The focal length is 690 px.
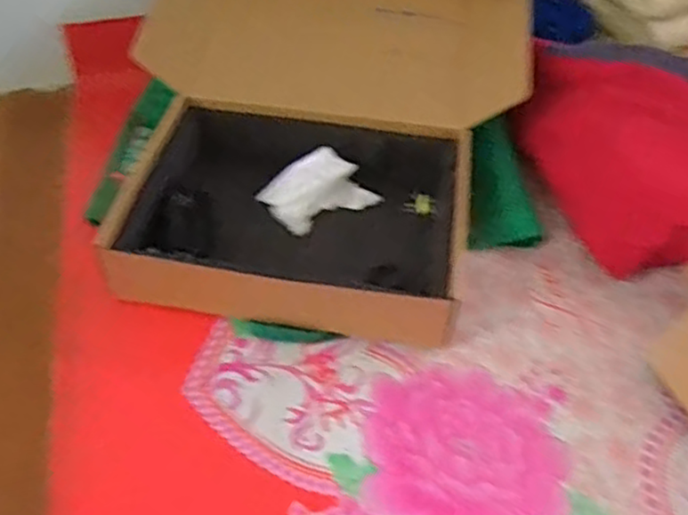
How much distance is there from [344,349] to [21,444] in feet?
0.98

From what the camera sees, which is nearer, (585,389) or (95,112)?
(585,389)

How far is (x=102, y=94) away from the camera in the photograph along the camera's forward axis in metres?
0.88

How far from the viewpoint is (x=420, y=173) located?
2.592 ft

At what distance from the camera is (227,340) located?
2.300ft

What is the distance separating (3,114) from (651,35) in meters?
0.89

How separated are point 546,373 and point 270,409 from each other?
0.27 metres

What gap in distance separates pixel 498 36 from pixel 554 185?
196mm

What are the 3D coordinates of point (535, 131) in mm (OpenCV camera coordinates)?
(217, -144, 774)

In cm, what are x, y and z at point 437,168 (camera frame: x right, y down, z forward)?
(10.6, -10.2, 78.2)

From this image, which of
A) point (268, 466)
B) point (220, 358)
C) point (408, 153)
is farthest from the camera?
point (408, 153)

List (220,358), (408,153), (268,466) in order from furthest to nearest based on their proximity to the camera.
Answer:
(408,153) → (220,358) → (268,466)

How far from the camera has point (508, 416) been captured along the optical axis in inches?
25.68

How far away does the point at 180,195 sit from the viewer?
2.458 ft

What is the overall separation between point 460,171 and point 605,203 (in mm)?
163

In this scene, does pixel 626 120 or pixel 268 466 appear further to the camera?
pixel 626 120

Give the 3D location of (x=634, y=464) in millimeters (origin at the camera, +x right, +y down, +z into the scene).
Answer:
(251, 178, 617)

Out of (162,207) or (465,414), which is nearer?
(465,414)

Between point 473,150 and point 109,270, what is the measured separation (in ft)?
1.32

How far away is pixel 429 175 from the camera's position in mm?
787

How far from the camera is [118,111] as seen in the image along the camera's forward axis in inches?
32.73

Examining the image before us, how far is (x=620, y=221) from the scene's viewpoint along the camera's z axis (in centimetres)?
74.6

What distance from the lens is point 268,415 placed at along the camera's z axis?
651 millimetres
